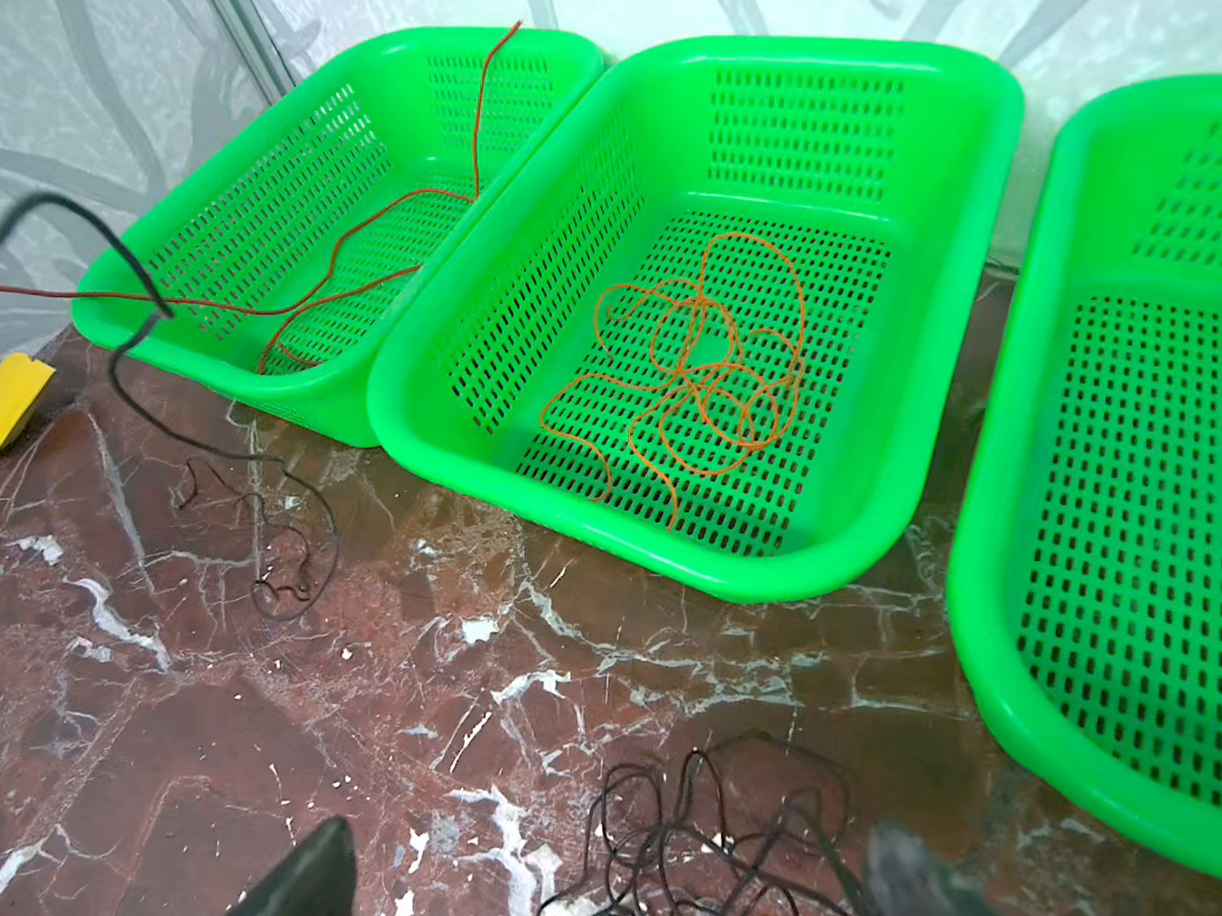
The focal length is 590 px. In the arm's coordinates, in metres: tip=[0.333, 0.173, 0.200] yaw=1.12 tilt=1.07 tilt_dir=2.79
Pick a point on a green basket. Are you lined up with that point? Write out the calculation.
Green basket: at (1207, 561)
Going straight down, the gripper lands at: (675, 900)
Gap right in the image ~ 0.262 m
Gap up in the image ~ 0.122 m
Image right, in the arm's axes = (cos(yaw), sin(yaw)) = (cos(1.12), sin(1.12)) = (0.436, 0.900)
Image up, in the arm's axes = (-sin(yaw), cos(yaw)) = (-0.900, 0.436)
Move = gap right * image right + gap up * image up = 0.262 * (0.436, 0.900) + 0.122 * (-0.900, 0.436) = (0.004, 0.289) m
New position = tip + move = (0.333, 0.173) + (0.004, 0.289) = (0.337, 0.462) m
Length of the move = sqrt(0.004**2 + 0.289**2) = 0.289 m
Lined up (within 0.02 m)? 0.289 >= 0.02, so no
